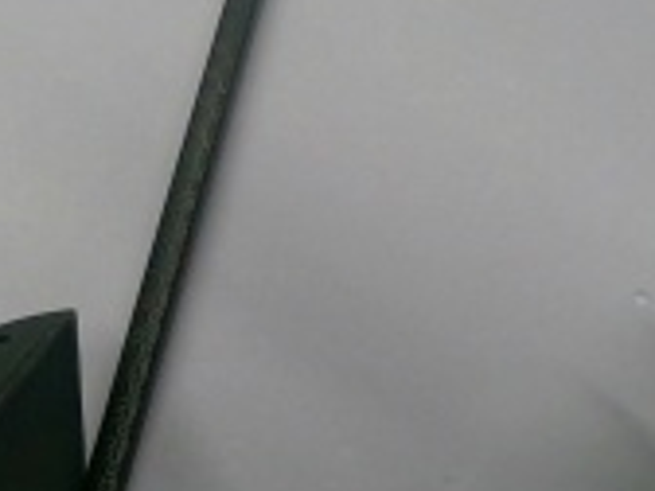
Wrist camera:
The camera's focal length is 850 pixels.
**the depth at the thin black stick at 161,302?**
about 11.4 centimeters

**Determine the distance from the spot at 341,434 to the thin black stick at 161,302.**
about 3.0 centimeters

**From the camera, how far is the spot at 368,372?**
about 11.1 centimeters

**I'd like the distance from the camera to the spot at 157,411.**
about 10.8 centimeters

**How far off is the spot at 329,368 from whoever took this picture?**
about 11.1 centimeters

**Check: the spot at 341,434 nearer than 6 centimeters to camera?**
nope

